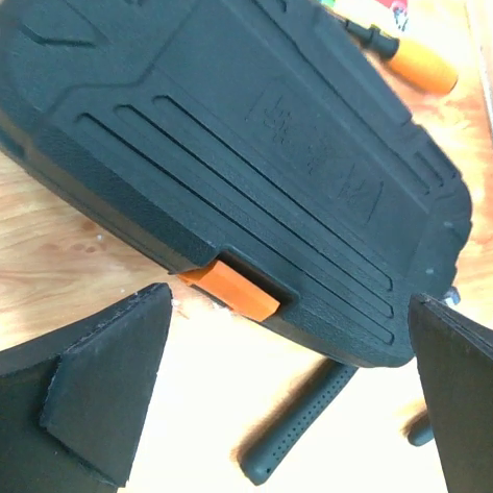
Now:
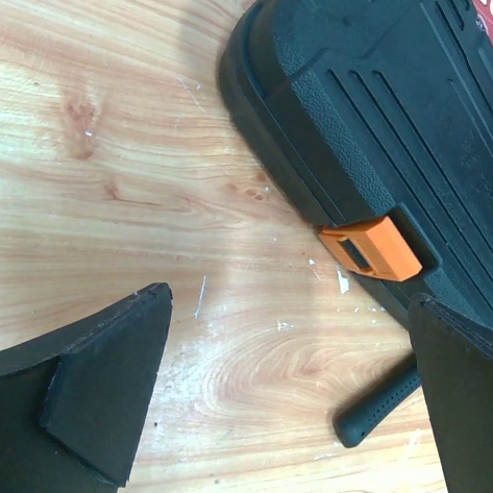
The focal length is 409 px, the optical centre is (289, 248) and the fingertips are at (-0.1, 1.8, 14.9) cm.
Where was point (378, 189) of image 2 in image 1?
[190, 236]
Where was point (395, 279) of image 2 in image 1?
[255, 319]
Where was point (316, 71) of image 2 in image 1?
[62, 120]
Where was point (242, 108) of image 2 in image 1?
[19, 163]
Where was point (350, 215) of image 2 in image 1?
[178, 264]
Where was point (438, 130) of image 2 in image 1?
[269, 143]
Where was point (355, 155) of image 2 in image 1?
[147, 205]
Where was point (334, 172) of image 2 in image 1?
[133, 227]
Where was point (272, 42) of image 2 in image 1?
out of view
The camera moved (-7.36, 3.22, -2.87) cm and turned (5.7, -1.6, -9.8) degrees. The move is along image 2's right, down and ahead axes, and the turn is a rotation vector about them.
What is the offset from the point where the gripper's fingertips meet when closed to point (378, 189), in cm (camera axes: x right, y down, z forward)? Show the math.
Same point in image 1: (190, 236)
Lens distortion: small
Corrected for the turn = (190, 236) rotated by (-5.7, 1.6, 9.8) degrees = (202, 261)
Disparity in x = 202 − 378 = -176 px
Pixels from centre = 202 − 289 = -87 px
Depth = (focal length × move right − pixels from centre × move ahead) ÷ disparity = (409 × (-7.36) − (-87) × (-2.87)) ÷ (-176) = (-3010.24 − 249.69) ÷ (-176) = -3259.93 ÷ (-176) = 18.5 cm
Right of the camera = (x − centre x) × depth ÷ focal length = (378 − 289) × 18.5 ÷ 409 = 4.0 cm
Down from the camera = (y − centre y) × depth ÷ focal length = (189 − 248) × 18.5 ÷ 409 = -2.7 cm
From the fingertips = (right, down, depth) − fingertips = (4.0, -2.7, 18.5) − (-0.1, 1.8, 14.9) = (4.1, -4.5, 3.6) cm
Would closing now pinch that exact spot? no
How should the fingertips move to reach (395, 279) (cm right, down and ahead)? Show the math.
Same point in image 1: (255, 319)
Lens distortion: small
Corrected for the turn = (255, 319) rotated by (-5.7, 1.6, 9.8) degrees = (250, 355)
Disparity in x = 250 − 395 = -145 px
Pixels from centre = 250 − 289 = -39 px
Depth = (focal length × move right − pixels from centre × move ahead) ÷ disparity = (409 × (-7.36) − (-39) × (-2.87)) ÷ (-145) = (-3010.24 − 111.93) ÷ (-145) = -3122.17 ÷ (-145) = 21.5 cm
Right of the camera = (x − centre x) × depth ÷ focal length = (395 − 289) × 21.5 ÷ 409 = 5.6 cm
Down from the camera = (y − centre y) × depth ÷ focal length = (279 − 248) × 21.5 ÷ 409 = 1.6 cm
From the fingertips = (right, down, depth) − fingertips = (5.6, 1.6, 21.5) − (-0.1, 1.8, 14.9) = (5.7, -0.2, 6.6) cm
Would closing now pinch that exact spot? no
